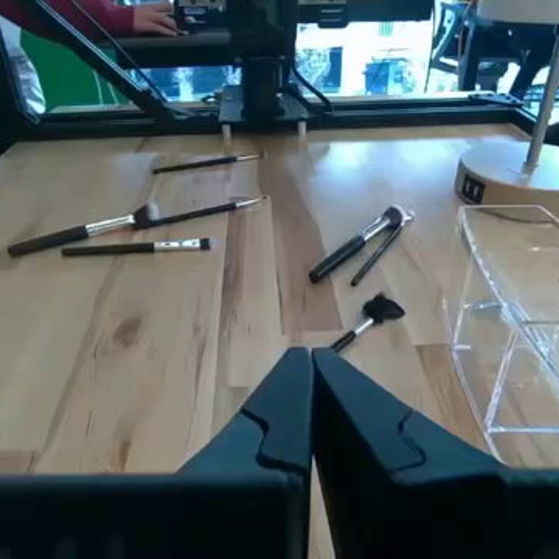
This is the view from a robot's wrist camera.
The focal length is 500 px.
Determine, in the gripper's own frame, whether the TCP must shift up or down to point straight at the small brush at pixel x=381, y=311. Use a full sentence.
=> For pointing at the small brush at pixel x=381, y=311, the required vertical shift in the gripper frame is down.
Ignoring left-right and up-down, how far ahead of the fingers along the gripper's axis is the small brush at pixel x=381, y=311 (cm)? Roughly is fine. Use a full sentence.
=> The approach-axis offset between the TCP and the small brush at pixel x=381, y=311 is 24 cm.
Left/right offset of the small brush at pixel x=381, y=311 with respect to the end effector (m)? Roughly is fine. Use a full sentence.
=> The horizontal offset in the image from the tool tip to the small brush at pixel x=381, y=311 is 0.07 m right.
